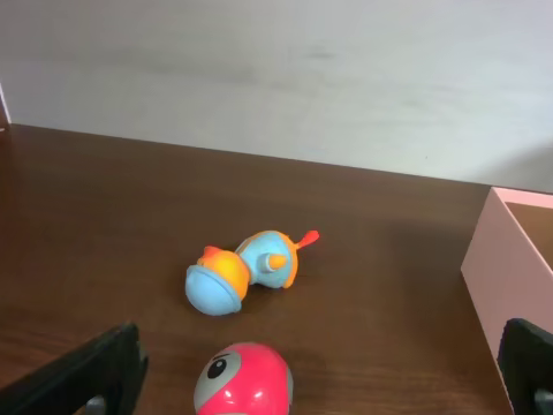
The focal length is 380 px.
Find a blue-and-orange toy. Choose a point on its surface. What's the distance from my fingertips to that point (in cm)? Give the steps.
Where the fingertips would meet: at (321, 341), depth ≈ 9.5 cm
Blue-and-orange toy: at (262, 264), depth ≈ 32.9 cm
Ahead = object depth - fingertip depth = 32.9 - 9.5 = 23.4 cm
Right of the fingertips ≈ -5.5 cm
Down from the fingertips ≈ 1.5 cm
Straight-line distance = √(ahead² + right² + down²) = √(23.4² + (-5.5)² + 1.5²) = 24.1 cm
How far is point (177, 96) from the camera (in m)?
0.595
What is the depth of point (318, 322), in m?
0.329
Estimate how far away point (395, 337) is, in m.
0.323
